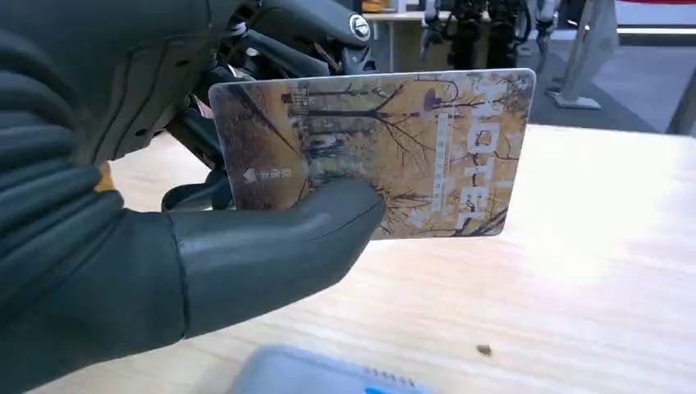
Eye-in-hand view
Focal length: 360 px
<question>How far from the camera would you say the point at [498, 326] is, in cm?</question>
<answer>20.0 cm</answer>
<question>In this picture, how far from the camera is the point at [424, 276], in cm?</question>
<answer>23.7 cm</answer>
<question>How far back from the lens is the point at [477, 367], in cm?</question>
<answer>17.7 cm</answer>
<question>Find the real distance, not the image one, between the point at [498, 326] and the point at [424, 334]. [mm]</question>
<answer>43 mm</answer>
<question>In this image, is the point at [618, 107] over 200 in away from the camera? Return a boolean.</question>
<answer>False</answer>
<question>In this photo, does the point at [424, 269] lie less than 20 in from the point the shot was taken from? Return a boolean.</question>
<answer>True</answer>
